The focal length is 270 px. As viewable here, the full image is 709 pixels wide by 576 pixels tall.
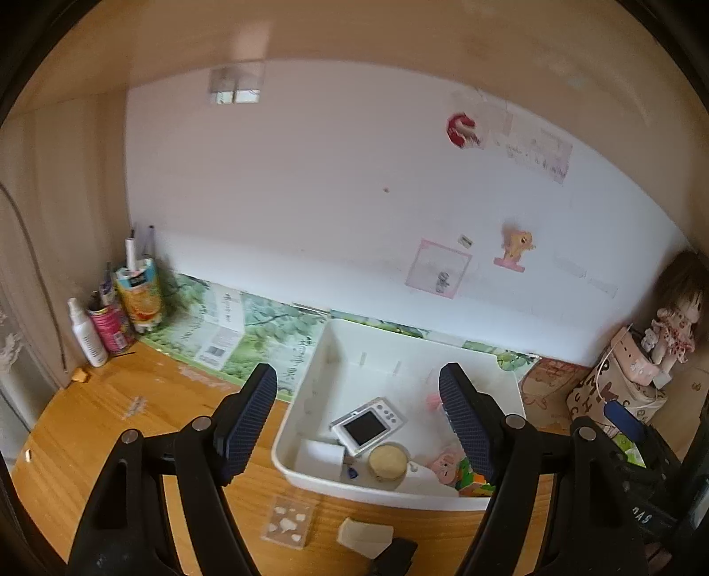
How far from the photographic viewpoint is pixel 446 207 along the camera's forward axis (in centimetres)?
29.1

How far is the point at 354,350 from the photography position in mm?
426

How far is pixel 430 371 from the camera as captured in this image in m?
0.423

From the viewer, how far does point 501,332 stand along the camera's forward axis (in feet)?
1.213

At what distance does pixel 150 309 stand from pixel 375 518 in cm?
46.8

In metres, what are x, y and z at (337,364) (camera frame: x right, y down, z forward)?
(-0.028, 0.111, 0.432)

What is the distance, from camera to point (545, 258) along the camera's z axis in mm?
297

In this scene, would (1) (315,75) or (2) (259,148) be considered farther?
(2) (259,148)

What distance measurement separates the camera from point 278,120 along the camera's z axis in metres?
0.263

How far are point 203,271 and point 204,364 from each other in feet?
0.495

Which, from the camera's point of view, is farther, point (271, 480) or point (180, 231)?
point (180, 231)

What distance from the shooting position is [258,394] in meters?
0.091

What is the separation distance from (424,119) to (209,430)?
0.313 meters

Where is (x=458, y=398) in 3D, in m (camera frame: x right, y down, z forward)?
(0.038, 0.038, 0.090)

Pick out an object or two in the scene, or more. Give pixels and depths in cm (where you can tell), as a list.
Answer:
- small clear card (288, 523)
- white bin (306, 399)
- doll (674, 319)
- juice carton (138, 297): 34.5 cm
- round cream tin (389, 461): 29.6 cm

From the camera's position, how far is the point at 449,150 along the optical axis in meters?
0.256

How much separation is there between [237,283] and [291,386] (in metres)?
0.178

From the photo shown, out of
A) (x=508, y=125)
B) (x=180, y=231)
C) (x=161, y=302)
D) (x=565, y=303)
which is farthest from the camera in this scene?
(x=161, y=302)
